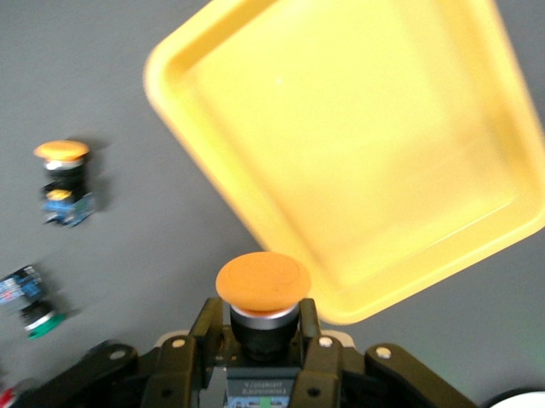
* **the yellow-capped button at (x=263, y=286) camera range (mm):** 134
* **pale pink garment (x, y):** not found
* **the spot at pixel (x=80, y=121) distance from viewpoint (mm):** 318
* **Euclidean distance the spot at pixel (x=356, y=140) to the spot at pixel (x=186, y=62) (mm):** 169
